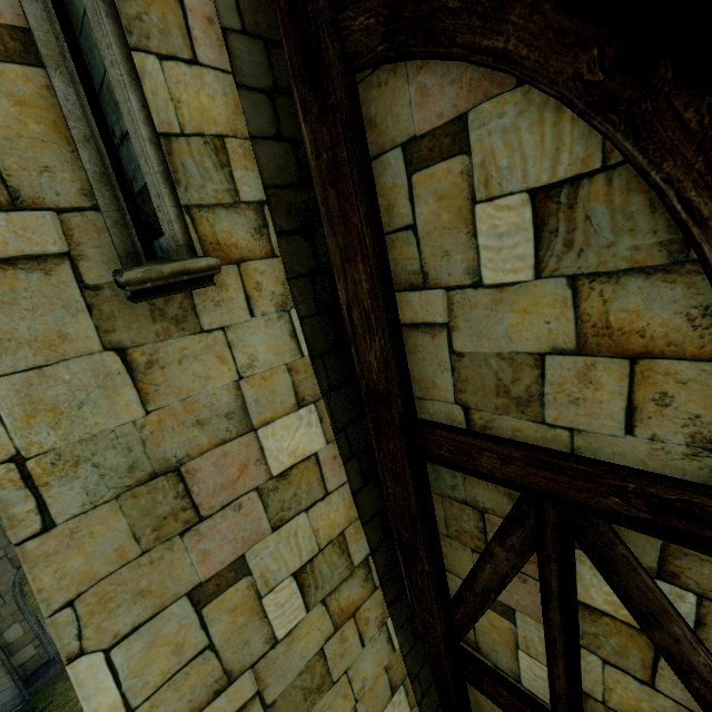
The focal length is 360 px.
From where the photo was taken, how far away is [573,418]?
1887 mm

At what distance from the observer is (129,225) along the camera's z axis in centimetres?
188

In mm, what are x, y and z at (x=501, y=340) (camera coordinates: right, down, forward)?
(825, -85, 2023)

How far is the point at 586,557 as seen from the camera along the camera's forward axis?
2.11 metres

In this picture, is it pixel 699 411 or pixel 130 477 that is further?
pixel 130 477

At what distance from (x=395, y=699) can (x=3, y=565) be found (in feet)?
51.0

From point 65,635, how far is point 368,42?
338 cm

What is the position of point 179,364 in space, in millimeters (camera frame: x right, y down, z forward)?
(-1027, 49, 2074)

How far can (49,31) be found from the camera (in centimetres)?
159

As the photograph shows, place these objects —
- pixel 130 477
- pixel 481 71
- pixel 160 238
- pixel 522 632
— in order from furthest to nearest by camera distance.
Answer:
1. pixel 522 632
2. pixel 160 238
3. pixel 130 477
4. pixel 481 71

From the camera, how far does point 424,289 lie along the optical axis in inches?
89.6

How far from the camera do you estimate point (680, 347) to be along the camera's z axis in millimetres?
1474

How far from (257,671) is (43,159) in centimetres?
319

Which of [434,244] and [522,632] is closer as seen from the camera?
[434,244]

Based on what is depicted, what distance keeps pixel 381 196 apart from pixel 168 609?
2.75 m

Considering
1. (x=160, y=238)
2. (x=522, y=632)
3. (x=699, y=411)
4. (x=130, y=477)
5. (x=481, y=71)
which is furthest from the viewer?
(x=522, y=632)

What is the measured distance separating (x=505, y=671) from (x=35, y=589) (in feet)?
11.4

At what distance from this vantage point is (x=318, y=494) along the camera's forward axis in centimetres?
272

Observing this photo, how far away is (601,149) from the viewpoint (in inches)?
56.5

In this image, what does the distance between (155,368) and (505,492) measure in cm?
231

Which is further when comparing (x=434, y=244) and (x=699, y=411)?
(x=434, y=244)

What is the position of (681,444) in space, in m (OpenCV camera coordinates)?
(1.45, 0.39, 1.59)

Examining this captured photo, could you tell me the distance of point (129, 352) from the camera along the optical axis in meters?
1.91
